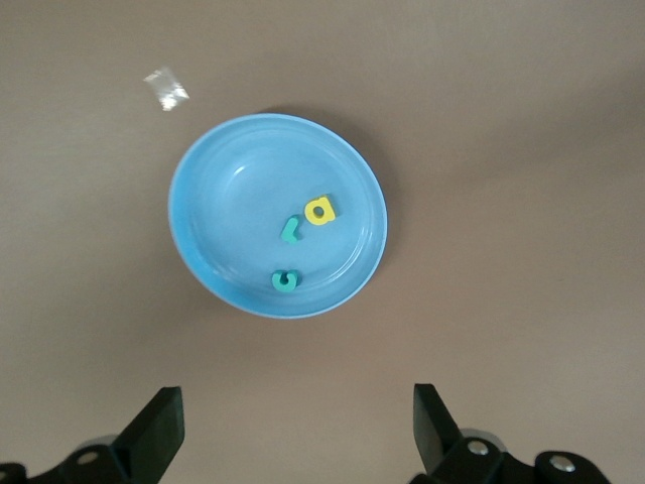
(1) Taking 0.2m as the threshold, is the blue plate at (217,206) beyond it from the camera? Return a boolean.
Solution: true
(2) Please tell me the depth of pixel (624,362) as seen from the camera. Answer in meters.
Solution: 0.418m
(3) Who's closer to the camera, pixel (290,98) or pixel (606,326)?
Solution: pixel (290,98)
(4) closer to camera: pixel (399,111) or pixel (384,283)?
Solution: pixel (399,111)
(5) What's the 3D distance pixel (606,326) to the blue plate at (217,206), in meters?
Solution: 0.412m
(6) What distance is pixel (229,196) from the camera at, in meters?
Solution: 0.361m
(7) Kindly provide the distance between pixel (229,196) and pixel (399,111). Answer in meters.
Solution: 0.169m
